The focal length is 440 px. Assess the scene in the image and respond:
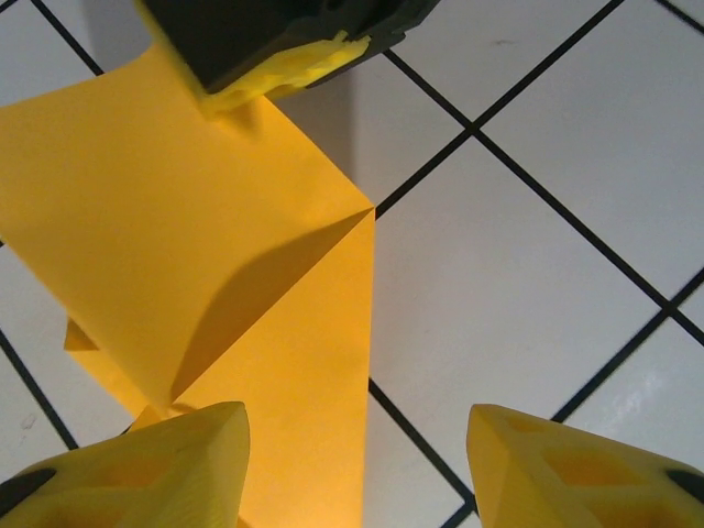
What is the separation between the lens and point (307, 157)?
14.5cm

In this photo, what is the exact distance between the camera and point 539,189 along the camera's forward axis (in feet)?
0.56

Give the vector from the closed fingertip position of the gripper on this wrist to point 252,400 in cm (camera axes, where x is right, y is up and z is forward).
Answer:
(-3.2, -0.8, 4.3)

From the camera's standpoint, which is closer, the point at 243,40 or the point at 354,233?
the point at 243,40

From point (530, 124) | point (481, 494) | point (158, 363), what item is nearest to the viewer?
point (481, 494)

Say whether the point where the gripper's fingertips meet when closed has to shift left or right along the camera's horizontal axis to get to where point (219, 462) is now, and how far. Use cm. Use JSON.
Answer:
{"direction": "left", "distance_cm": 2.4}

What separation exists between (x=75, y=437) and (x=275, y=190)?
12.2 centimetres

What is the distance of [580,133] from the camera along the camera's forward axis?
0.17 metres

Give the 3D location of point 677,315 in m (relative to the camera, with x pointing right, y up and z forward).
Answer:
(0.119, -0.018, 0.157)

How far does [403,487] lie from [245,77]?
0.14 meters

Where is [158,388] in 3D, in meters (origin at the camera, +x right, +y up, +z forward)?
(-0.056, -0.036, 0.126)

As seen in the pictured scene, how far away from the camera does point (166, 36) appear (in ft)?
0.37

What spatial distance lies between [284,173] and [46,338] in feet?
0.39

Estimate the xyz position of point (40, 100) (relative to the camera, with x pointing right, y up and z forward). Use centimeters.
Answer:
(-9.7, 5.2, 13.4)

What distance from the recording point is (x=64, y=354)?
0.561 ft

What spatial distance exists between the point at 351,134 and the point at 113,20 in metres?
0.13

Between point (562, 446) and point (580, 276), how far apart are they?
4.24 inches

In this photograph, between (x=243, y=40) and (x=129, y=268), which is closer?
(x=243, y=40)

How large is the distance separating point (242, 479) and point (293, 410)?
0.05 metres

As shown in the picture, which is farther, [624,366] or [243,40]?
[624,366]

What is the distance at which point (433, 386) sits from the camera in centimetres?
15.8

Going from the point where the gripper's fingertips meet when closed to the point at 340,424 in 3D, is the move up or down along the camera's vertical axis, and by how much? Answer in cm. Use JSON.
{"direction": "down", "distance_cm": 2.0}

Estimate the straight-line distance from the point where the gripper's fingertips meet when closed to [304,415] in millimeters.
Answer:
55

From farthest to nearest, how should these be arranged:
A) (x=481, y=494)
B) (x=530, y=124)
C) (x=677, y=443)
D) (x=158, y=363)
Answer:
(x=530, y=124) > (x=677, y=443) > (x=158, y=363) > (x=481, y=494)

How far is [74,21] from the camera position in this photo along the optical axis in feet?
0.67

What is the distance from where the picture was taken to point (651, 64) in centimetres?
17.9

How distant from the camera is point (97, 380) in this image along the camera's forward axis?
16.8 cm
